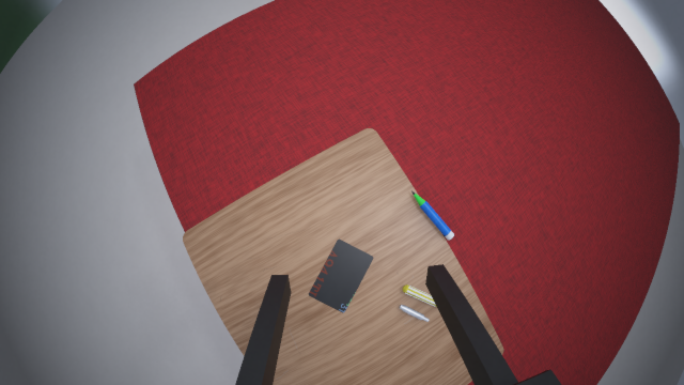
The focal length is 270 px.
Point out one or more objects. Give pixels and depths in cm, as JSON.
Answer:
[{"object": "screwdriver", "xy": [419, 294], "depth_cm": 32.6}, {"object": "marker", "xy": [434, 217], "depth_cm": 35.0}, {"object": "card", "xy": [341, 276], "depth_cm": 33.8}]

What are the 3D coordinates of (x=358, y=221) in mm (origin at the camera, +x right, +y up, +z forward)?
(22, -39, 356)

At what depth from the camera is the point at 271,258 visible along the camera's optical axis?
33.9 centimetres

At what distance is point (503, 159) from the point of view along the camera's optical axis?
1.277 feet

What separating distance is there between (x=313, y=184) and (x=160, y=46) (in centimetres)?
155.7

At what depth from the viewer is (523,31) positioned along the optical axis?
478 mm

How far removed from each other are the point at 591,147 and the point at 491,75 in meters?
0.31

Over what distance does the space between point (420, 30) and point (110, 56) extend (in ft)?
6.39

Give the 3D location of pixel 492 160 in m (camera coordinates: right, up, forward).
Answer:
(0.246, 0.052, 0.387)

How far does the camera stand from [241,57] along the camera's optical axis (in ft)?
1.34

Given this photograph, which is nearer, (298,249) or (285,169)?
(298,249)

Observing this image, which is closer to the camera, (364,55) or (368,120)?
(368,120)

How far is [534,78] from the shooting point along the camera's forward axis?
44.1 cm

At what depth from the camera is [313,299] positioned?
0.33m

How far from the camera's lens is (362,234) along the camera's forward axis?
35.2 cm

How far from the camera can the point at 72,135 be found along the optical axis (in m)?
1.01

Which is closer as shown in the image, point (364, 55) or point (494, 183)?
point (494, 183)

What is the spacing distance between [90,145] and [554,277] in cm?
194.3
